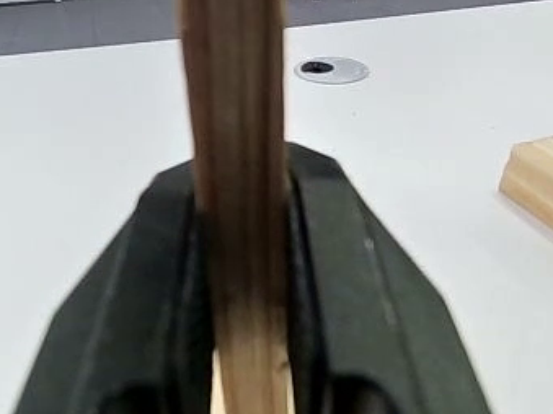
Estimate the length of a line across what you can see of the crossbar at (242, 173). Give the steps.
True size ~ 1.3 cm
Edges: (194, 178), (287, 170)
Size in the image = sqrt((287 - 194)**2 + (178 - 170)**2) = 93 px
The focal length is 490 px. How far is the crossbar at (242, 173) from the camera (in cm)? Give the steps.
Distance from the camera = focal length * true size / size in the image = 490 * 1.3 / 93 = 6.8 cm
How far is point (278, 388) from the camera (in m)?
0.08
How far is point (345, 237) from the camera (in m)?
0.07
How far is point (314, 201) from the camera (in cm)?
7.1
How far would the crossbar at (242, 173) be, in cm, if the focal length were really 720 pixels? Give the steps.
Distance from the camera = focal length * true size / size in the image = 720 * 1.3 / 93 = 10.1 cm
